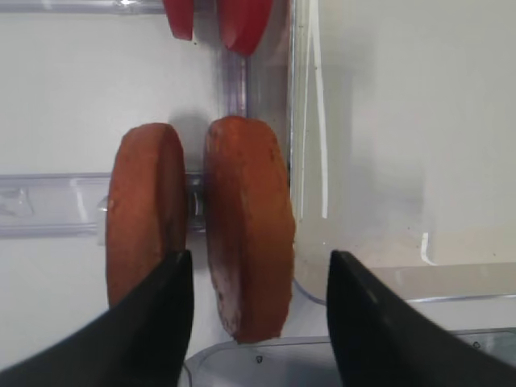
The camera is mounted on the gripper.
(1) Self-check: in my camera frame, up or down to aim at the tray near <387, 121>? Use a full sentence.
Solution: In this camera frame, the fingers aim at the tray near <387, 121> once they move up.
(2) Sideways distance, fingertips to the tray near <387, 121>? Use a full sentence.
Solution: For the fingers to line up with the tray near <387, 121>, the hand should shift 72 mm right.
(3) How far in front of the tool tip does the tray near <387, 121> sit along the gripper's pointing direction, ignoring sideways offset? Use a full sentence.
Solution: The approach depth from the fingertips to the tray near <387, 121> is about 113 mm.
